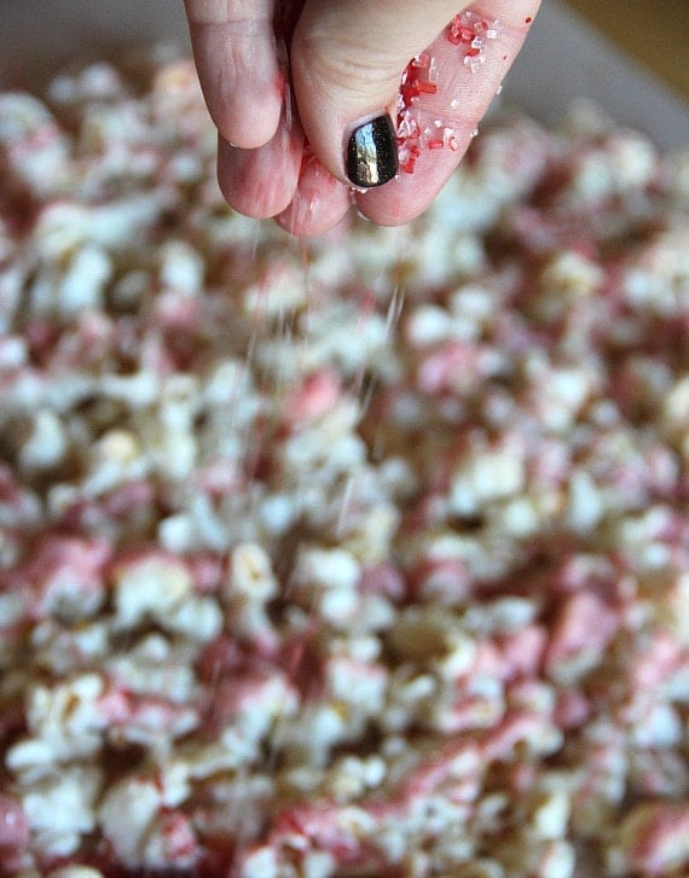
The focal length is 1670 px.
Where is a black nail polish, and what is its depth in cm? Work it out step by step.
Pixel: (372, 153)
Endpoints: (364, 187), (381, 116)
Size in pixels = √((381 − 364)² + (187 − 116)²) = 73 px
True size ≈ 1.5 cm
Depth = focal length × true size / size in pixels = 1670 × 1.5 / 73 = 34.3 cm
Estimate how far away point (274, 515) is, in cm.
43.5
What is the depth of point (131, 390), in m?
0.443
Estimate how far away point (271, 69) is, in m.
0.335
